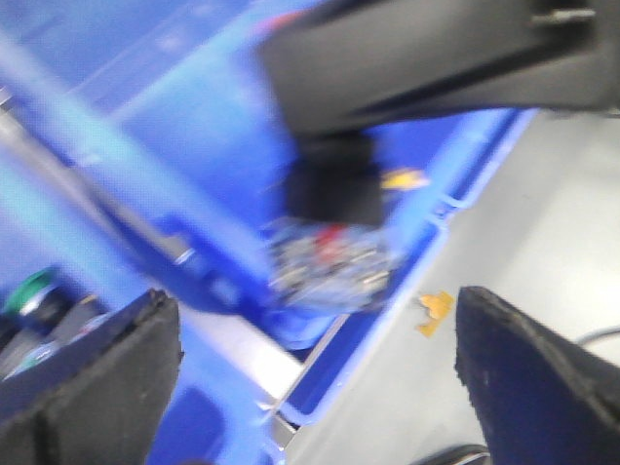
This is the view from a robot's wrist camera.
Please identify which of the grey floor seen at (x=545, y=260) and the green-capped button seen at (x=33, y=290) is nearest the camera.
green-capped button
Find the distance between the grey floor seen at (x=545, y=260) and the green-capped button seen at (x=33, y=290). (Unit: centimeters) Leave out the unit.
127.9
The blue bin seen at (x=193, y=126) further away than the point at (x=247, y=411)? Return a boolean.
True
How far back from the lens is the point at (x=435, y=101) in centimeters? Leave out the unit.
10.3
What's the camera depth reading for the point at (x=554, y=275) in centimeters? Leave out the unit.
129.7
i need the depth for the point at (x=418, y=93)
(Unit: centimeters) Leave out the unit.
10.2
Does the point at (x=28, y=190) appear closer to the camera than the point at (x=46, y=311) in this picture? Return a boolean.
True
